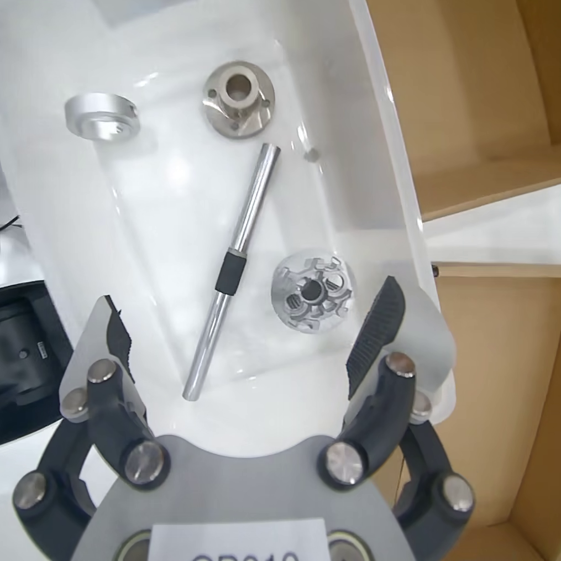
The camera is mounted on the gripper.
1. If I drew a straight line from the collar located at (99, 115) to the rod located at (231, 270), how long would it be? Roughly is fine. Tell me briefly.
Best guess: 14 centimeters.
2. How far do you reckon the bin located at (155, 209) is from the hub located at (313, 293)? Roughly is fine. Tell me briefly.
15 centimeters
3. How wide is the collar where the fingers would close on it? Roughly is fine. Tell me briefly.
Around 5 centimeters, I'd say.
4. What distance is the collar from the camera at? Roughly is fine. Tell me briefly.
I'd estimate 17 centimeters.
